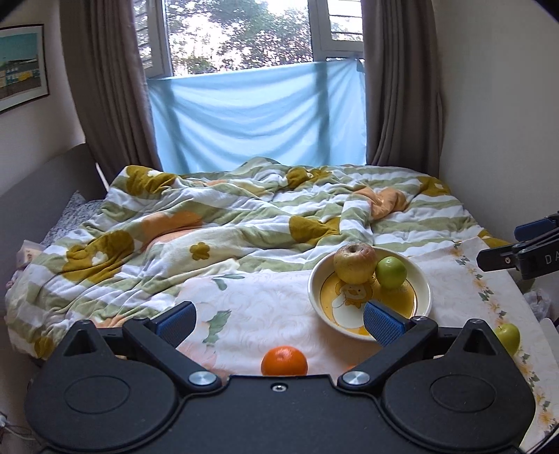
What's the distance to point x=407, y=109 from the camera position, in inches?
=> 46.4 in or so.
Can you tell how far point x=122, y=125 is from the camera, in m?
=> Maybe 1.157 m.
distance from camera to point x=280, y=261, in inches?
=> 30.0 in, roughly.
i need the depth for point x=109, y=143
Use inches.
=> I'd estimate 47.4 in.
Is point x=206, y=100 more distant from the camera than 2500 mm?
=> nope
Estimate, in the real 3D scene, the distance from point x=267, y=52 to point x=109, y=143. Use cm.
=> Estimated: 104.3 cm.
